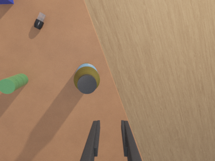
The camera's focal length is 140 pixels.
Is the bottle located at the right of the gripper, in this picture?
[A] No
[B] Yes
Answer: A
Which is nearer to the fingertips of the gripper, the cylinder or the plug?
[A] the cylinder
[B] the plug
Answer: A
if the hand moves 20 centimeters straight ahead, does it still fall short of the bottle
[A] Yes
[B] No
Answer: B
